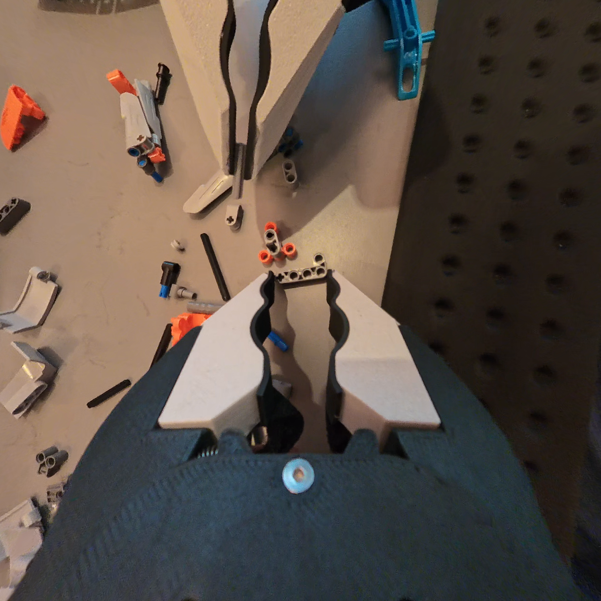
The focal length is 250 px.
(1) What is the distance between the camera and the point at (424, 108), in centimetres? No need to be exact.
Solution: 14 centimetres
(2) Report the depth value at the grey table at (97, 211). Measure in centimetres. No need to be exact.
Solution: 18 centimetres
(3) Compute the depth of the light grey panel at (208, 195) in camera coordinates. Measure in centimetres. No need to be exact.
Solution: 16 centimetres
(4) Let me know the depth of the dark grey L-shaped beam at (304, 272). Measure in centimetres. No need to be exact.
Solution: 15 centimetres
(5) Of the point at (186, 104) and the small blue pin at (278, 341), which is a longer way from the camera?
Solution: The point at (186, 104)
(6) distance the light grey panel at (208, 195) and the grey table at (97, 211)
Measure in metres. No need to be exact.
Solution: 0.09 metres
